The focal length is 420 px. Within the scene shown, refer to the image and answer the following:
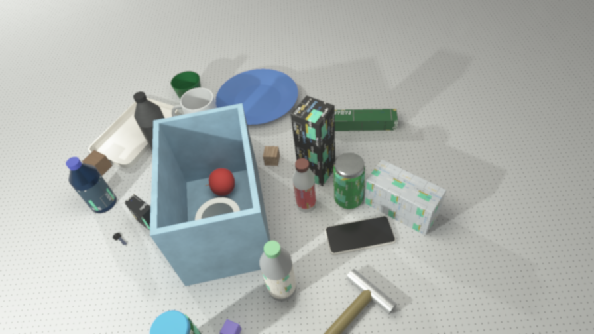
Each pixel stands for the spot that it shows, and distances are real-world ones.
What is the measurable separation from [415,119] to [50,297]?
1.00m

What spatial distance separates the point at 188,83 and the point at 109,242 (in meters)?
0.54

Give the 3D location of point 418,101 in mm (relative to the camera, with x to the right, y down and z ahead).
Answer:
(352, -189, 1225)

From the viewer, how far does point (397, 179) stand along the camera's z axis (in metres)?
0.94

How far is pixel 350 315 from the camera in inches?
32.60

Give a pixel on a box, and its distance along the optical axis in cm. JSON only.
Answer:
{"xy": [404, 196], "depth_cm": 90.9}

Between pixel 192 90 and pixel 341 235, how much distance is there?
1.910ft

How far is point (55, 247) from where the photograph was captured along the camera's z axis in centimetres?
101.1

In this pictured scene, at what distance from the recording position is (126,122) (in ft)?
4.15

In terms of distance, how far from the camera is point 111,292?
0.93m

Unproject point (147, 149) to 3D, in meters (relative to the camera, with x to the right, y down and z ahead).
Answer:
(-0.421, -0.049, 1.190)

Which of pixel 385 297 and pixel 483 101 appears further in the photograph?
pixel 483 101

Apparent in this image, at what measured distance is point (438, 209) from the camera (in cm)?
93.9

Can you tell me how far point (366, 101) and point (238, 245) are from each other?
627 millimetres

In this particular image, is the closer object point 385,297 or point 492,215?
point 385,297

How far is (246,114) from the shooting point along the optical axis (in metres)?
1.24

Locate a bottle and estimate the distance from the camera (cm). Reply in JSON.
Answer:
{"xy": [278, 272], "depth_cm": 78.5}

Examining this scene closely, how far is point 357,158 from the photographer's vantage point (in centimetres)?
93.3
